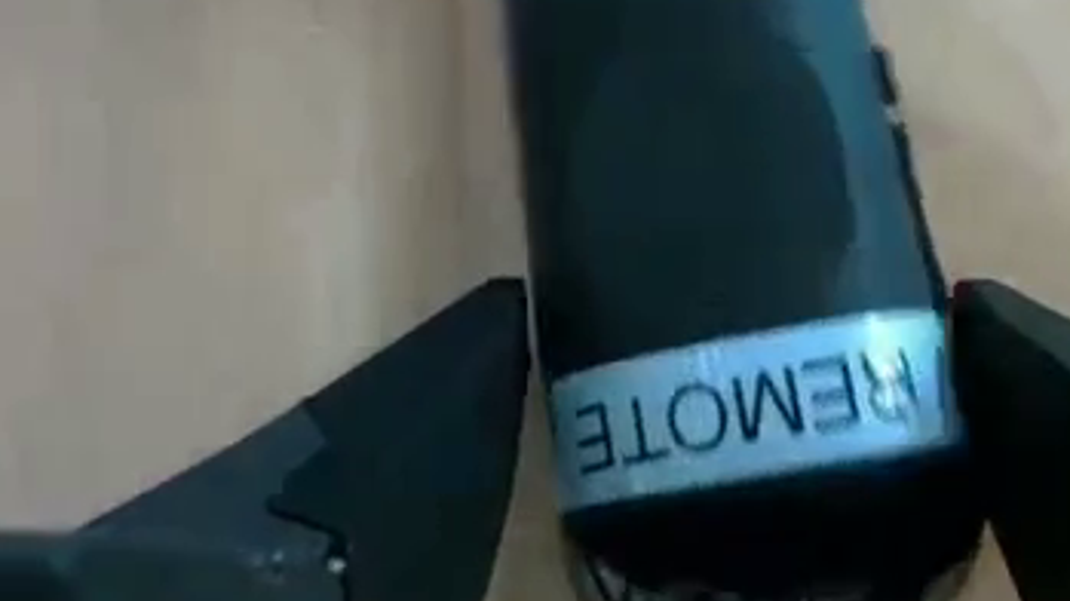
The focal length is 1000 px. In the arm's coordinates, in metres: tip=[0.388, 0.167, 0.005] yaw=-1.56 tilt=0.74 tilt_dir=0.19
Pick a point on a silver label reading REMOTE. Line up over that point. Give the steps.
Silver label reading REMOTE: at (749, 415)
Spot straight below the gripper: (764, 335)
Gap right in the image ≈ 0.000 m
Gap up in the image ≈ -0.010 m
Image right, in the arm's axes = (cos(yaw), sin(yaw)) = (cos(-1.56), sin(-1.56)) = (0.011, -1.000)
Image up, in the arm's axes = (-sin(yaw), cos(yaw)) = (1.000, 0.011)
Move = gap right * image right + gap up * image up = 0.000 * (0.011, -1.000) + (-0.010) * (1.000, 0.011) = (-0.010, 0.000) m
Target = tip + move = (0.388, 0.167) + (-0.010, 0.000) = (0.378, 0.167) m
Distance to move = sqrt((-0.010)^2 + 0.000^2) = 0.010 m
Lined up before the move (within 0.02 m)? 0.010 < 0.02, so yes
